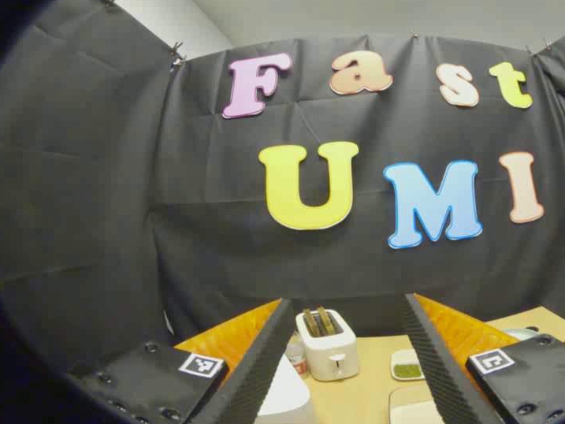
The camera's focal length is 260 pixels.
Question: Is the surface at column 236, row 113 farther from the camera than the white toaster at column 329, row 345? Reply YES or NO.
Answer: YES

Question: What is the Euclidean distance between the surface at column 410, row 28 and the white toaster at column 329, row 345? (Unit: mm) Number only.
Answer: 2530

Question: What is the distance between the camera and the surface at column 192, row 191? (Unit: mm) Number only.
Answer: 990

Question: For this image, determine the depth of the surface at column 537, row 170. (Unit: mm) Number only.
Answer: 610

Question: Say whether the surface at column 504, row 314 is located less than 400 mm from the camera that shot this. Reply YES or NO.
Answer: NO

Question: Estimate the distance from the camera to the surface at column 190, row 160. (Unit: mm) Number only.
Answer: 994

Question: Give the 3D distance separating the surface at column 236, row 113 and the surface at column 192, row 191. (Unit: mm) Number only.
Answer: 404

